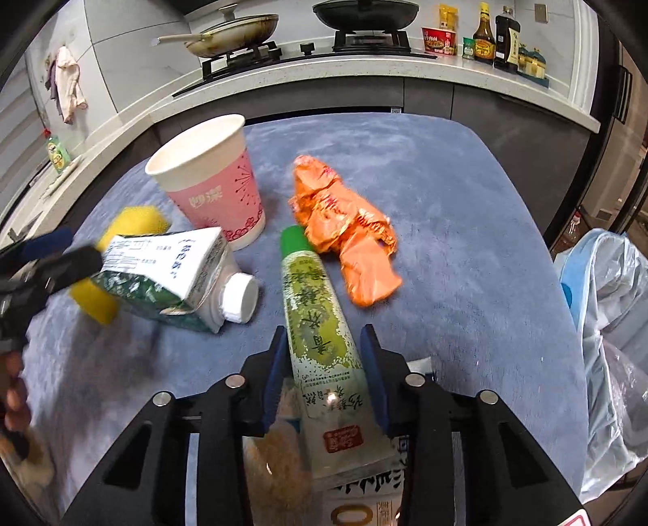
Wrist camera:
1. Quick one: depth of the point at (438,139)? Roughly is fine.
0.25 m
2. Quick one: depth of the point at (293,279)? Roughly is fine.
0.13 m
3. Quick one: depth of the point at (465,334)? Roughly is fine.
0.12 m
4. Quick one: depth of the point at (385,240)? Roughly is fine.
0.14 m
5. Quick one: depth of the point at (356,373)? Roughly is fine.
0.10 m
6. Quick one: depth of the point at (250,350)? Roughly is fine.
0.13 m
